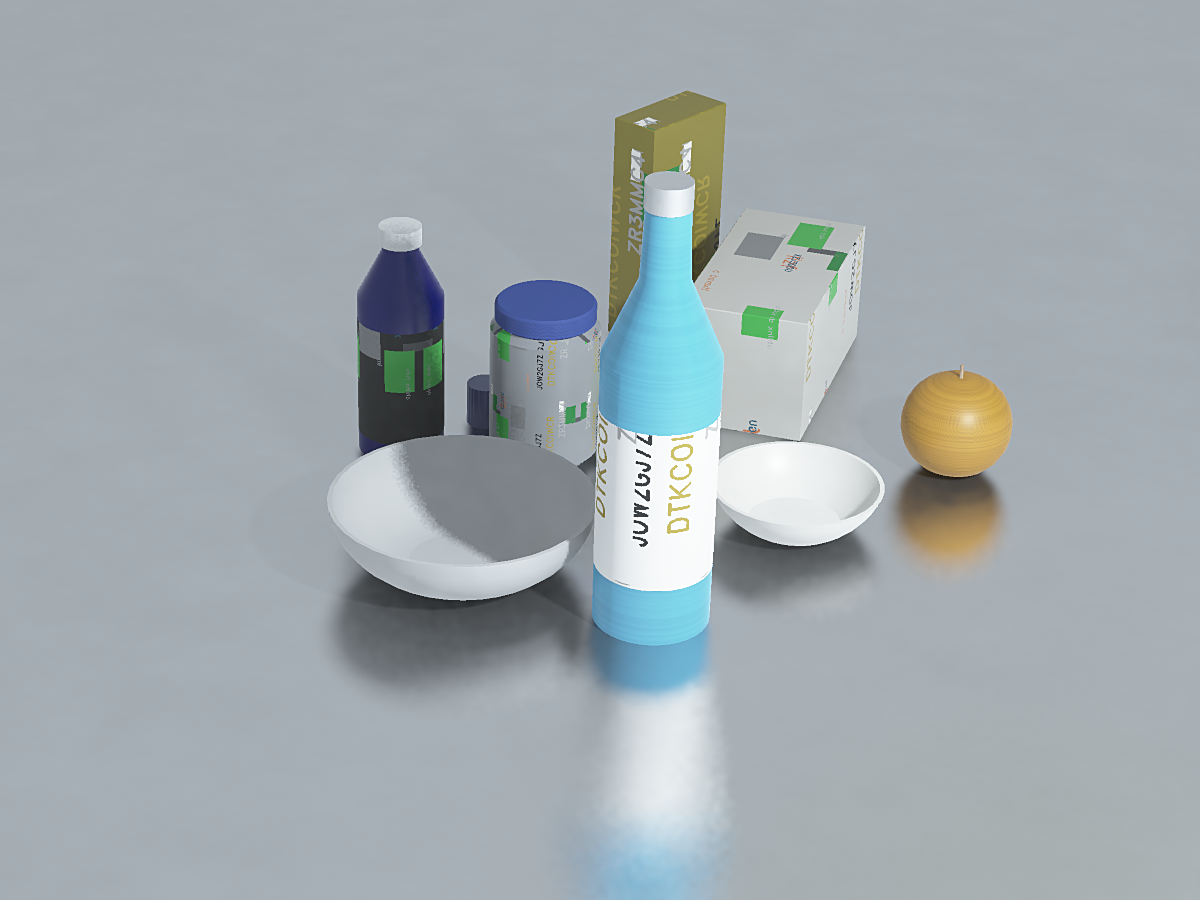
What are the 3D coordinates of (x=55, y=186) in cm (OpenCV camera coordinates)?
(-47.0, -22.7, 233.9)

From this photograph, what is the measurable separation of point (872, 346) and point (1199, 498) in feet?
1.02

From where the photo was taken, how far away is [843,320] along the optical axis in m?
2.05

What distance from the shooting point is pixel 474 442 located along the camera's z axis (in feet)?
6.06

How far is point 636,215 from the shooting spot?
2.05 meters

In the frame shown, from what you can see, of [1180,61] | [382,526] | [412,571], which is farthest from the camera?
[1180,61]

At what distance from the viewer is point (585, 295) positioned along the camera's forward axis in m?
1.89

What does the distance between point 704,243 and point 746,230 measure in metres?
0.05

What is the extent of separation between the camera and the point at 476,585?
170.6 cm

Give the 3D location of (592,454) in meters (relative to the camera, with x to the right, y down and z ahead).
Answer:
(-0.005, 0.003, 1.924)

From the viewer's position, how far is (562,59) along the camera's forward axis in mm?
2655

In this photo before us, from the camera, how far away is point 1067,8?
2.83 meters

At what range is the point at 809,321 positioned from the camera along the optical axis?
1925 mm

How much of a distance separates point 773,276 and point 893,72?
72.1 cm

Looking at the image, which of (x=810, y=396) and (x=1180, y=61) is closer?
(x=810, y=396)

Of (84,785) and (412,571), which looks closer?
(84,785)

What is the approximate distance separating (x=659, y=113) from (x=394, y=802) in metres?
0.68
